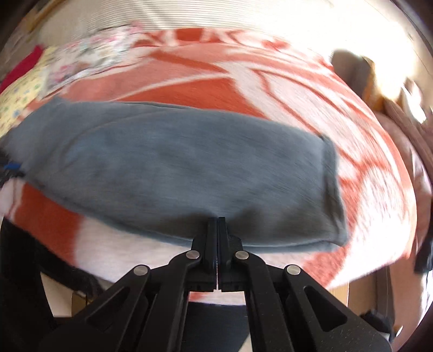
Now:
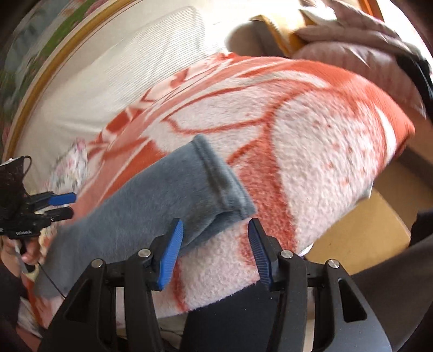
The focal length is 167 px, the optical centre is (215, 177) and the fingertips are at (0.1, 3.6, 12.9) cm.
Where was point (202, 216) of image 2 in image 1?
[307, 231]
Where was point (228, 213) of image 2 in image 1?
[327, 243]
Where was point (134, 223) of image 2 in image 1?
[193, 168]
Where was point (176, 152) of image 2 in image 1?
[305, 134]
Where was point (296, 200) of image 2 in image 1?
[351, 256]
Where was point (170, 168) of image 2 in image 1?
[292, 148]
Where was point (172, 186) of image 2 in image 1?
[279, 166]
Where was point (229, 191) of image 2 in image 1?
[345, 228]
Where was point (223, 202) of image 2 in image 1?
[339, 236]
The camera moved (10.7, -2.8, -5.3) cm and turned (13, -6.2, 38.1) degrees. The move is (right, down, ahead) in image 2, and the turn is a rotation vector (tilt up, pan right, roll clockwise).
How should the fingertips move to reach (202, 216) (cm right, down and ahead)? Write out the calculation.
Same point in image 1: (307, 231)
Lens distortion: too large to triangulate
Depth ≈ 14.6 cm
Right of the camera = (x - centre x) * depth / focal length = (202 - 215) * 14.6 / 167 = -1.1 cm
Down from the camera = (y - centre y) * depth / focal length = (216 - 177) * 14.6 / 167 = 3.4 cm
From the fingertips = (right, down, depth) - fingertips = (-1.1, 3.4, 14.6) - (0.1, 3.6, 12.9) = (-1.2, -0.2, 1.7) cm
Is that point where the fingertips would close? no
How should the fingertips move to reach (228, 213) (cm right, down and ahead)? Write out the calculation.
Same point in image 1: (327, 243)
Lens distortion: too large to triangulate
Depth ≈ 14.1 cm
Right of the camera = (x - centre x) * depth / focal length = (228 - 215) * 14.1 / 167 = 1.1 cm
Down from the camera = (y - centre y) * depth / focal length = (213 - 177) * 14.1 / 167 = 3.0 cm
From the fingertips = (right, down, depth) - fingertips = (1.1, 3.0, 14.1) - (0.1, 3.6, 12.9) = (1.0, -0.6, 1.2) cm
Is that point where the fingertips would close? maybe
